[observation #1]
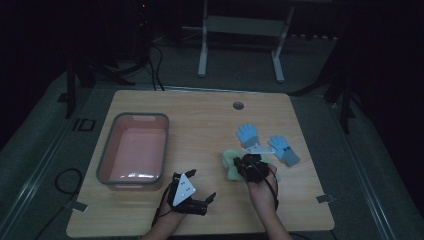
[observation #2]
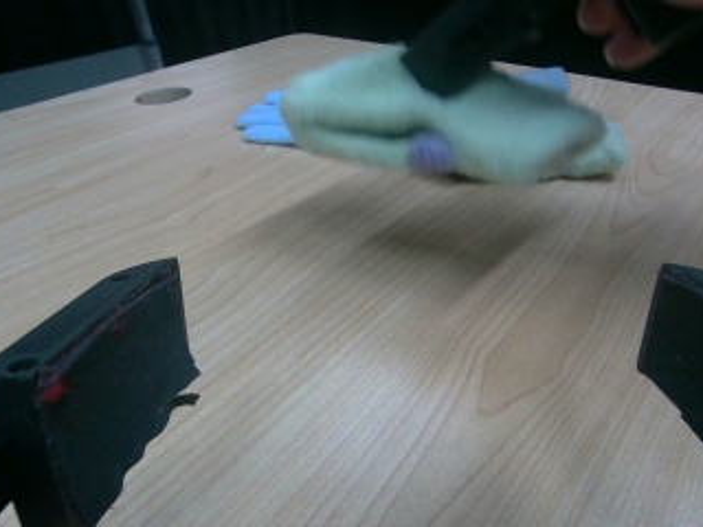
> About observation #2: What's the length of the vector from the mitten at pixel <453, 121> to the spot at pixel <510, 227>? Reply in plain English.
The distance is about 84 millimeters.
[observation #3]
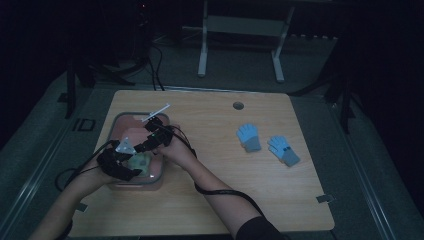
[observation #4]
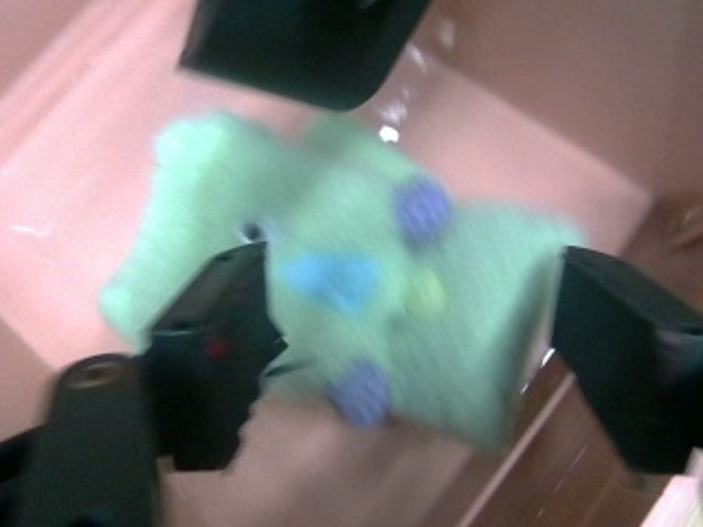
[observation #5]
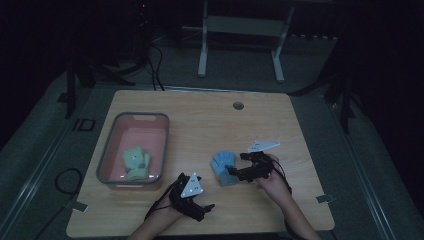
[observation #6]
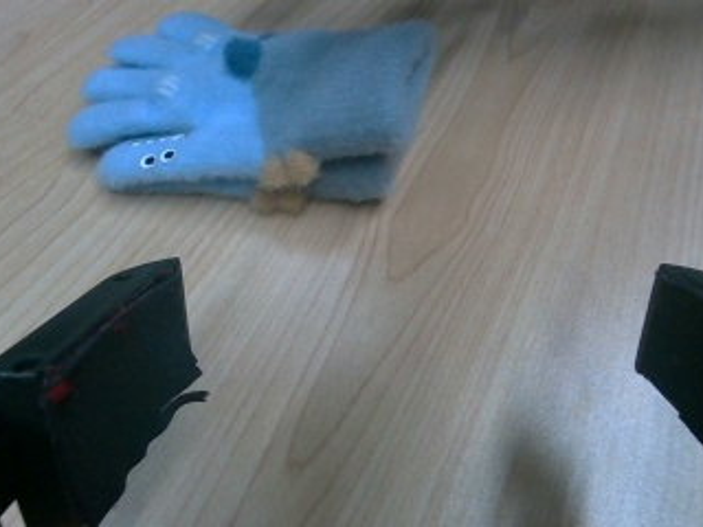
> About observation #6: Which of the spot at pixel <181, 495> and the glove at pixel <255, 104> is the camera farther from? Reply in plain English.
The glove at pixel <255, 104>, it's more distant.
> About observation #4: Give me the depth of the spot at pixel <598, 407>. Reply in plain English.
I'd estimate 82 millimeters.
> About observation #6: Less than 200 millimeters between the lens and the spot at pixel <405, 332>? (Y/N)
Y
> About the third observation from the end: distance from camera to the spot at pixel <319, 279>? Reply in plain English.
The depth is 118 millimeters.
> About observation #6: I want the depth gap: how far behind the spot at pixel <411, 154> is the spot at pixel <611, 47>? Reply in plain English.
By about 33 millimeters.
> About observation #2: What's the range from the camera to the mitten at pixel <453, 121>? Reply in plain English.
About 166 millimeters from the camera.
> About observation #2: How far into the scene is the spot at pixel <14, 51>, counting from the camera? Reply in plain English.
1116 millimeters.
